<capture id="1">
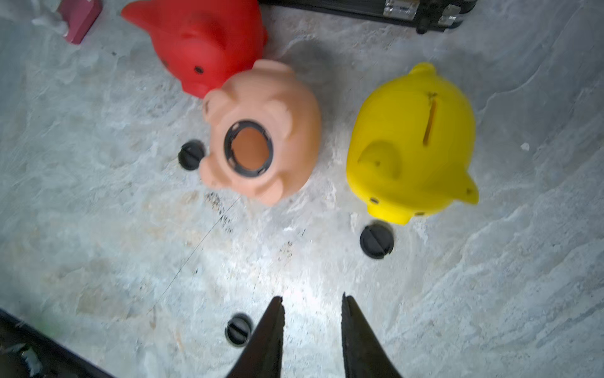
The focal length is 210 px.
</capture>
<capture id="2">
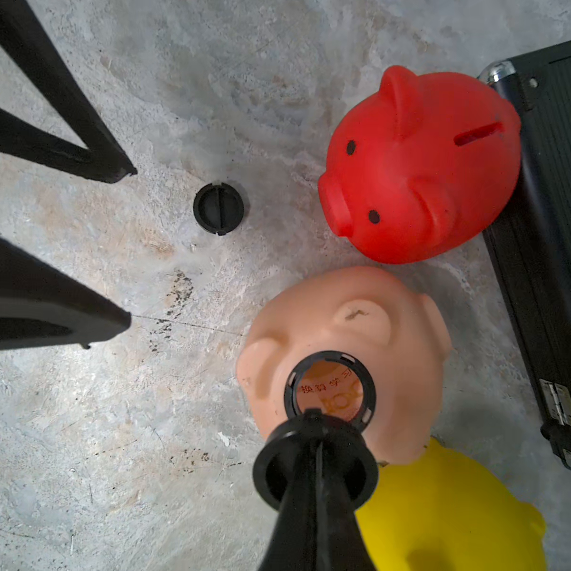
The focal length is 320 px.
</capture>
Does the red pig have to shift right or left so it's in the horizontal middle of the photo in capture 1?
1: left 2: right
2: right
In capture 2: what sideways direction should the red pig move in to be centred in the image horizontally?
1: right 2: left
2: left
